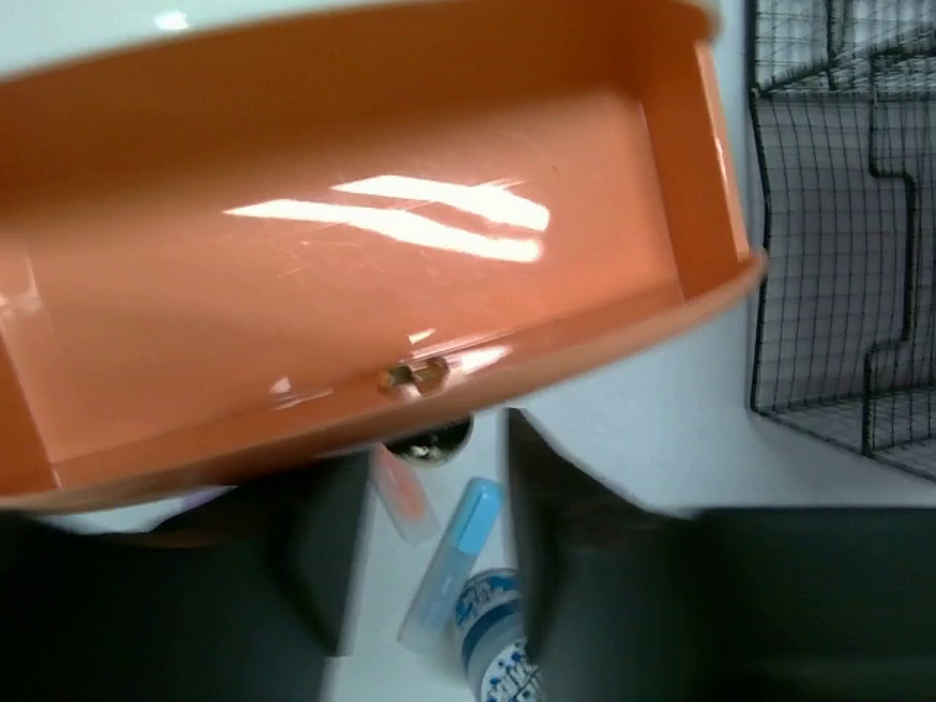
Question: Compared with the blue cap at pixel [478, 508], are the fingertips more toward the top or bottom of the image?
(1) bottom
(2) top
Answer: (2) top

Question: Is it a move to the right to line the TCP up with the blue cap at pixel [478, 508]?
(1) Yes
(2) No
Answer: (1) Yes

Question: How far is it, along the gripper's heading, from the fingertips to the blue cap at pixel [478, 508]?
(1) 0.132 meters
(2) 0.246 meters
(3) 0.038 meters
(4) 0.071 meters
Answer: (4) 0.071 meters

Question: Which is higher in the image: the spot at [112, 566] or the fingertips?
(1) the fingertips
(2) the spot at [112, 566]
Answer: (1) the fingertips

